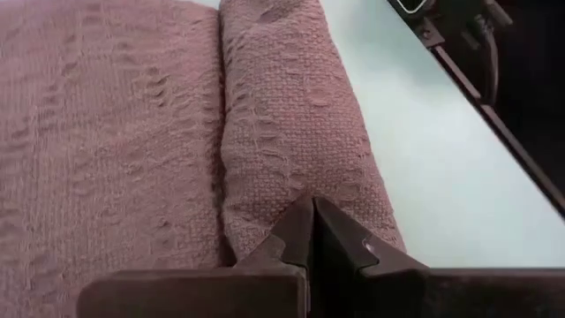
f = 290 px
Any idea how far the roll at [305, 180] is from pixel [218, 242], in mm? Approximately 44 mm.
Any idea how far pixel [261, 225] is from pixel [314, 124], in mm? Approximately 44 mm.
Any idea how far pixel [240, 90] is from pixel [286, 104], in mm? Approximately 23 mm.
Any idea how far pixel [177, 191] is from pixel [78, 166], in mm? Approximately 42 mm.
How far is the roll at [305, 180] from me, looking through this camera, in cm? Approximately 10.8 cm.
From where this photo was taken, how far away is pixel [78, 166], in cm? Approximately 11.8 cm.
